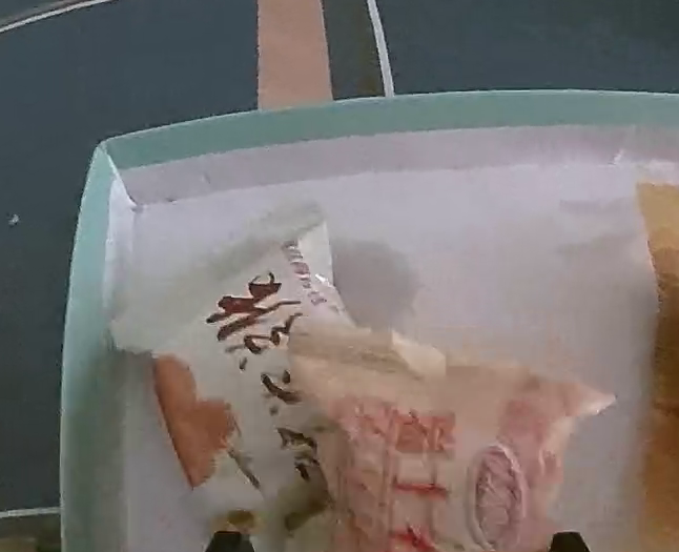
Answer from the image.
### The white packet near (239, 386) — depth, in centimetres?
14.9 cm

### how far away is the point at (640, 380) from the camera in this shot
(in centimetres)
16.3 cm

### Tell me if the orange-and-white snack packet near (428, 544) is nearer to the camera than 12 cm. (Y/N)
Y

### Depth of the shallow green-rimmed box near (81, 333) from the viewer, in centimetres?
15.2 cm

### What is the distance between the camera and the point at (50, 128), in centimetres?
22.4 cm

